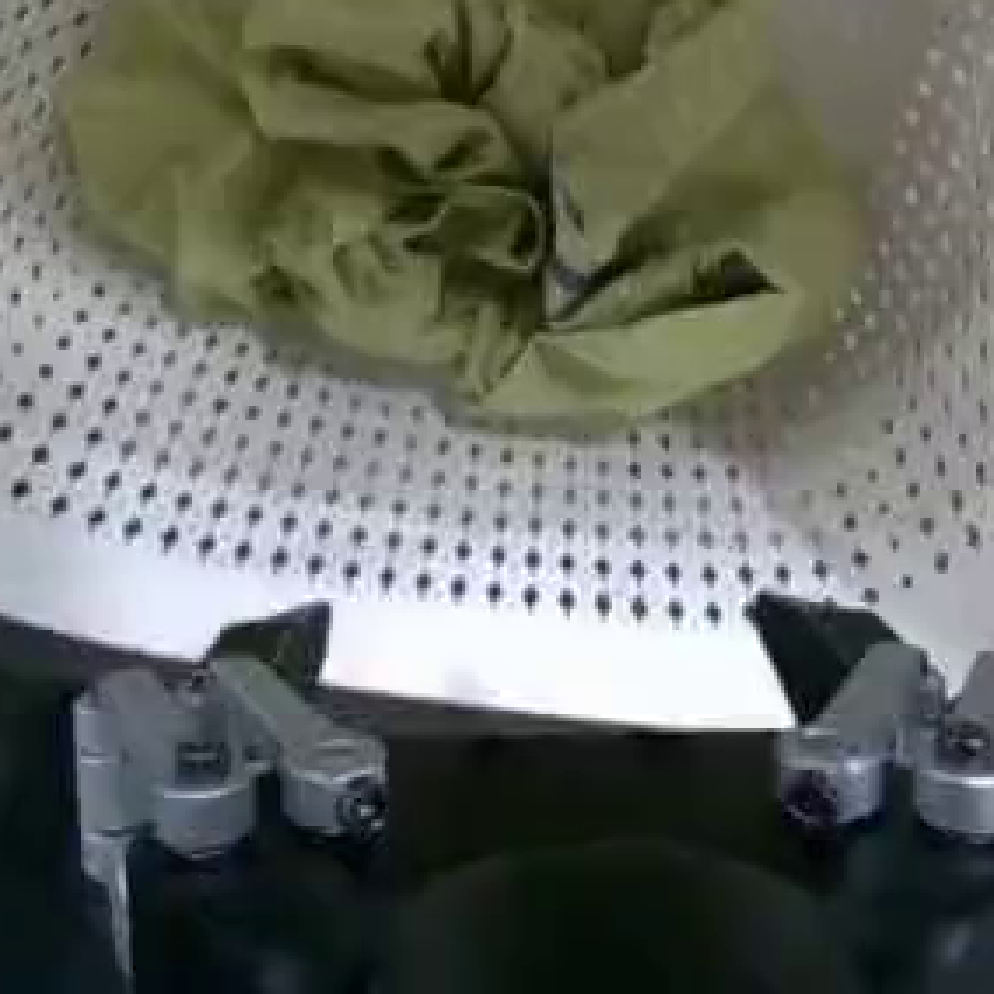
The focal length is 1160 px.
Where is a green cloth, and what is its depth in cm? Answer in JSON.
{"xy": [442, 159], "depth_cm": 44.1}
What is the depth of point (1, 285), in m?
0.449
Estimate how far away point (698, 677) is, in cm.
39.1
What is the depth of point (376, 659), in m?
0.382
